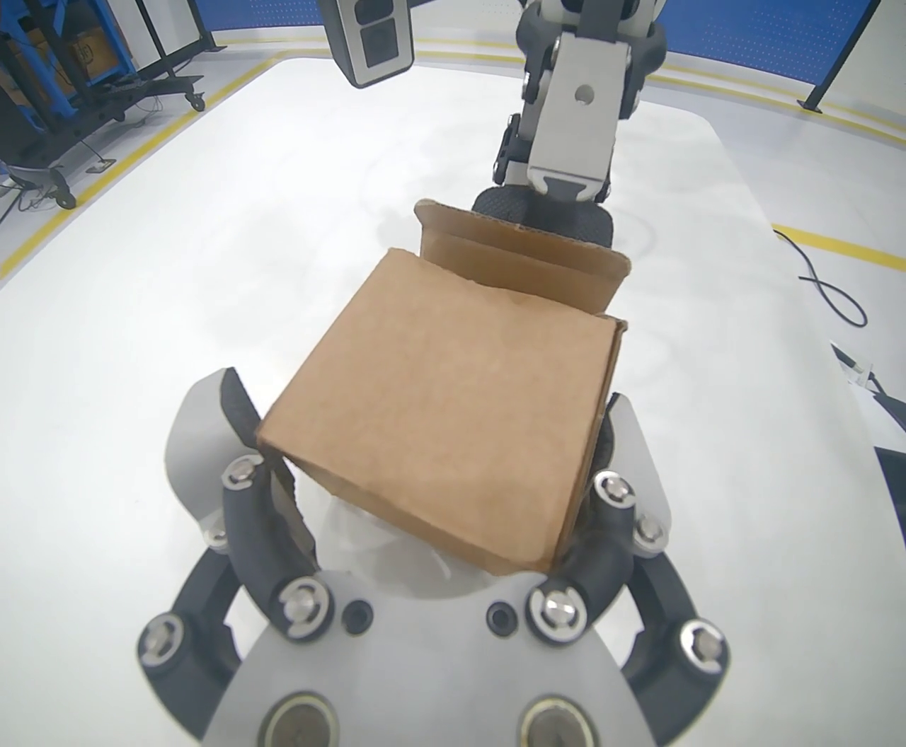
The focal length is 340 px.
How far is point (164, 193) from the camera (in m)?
0.280
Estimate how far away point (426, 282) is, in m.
0.121
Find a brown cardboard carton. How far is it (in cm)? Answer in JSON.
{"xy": [448, 405], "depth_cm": 9.4}
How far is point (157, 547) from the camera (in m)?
0.141
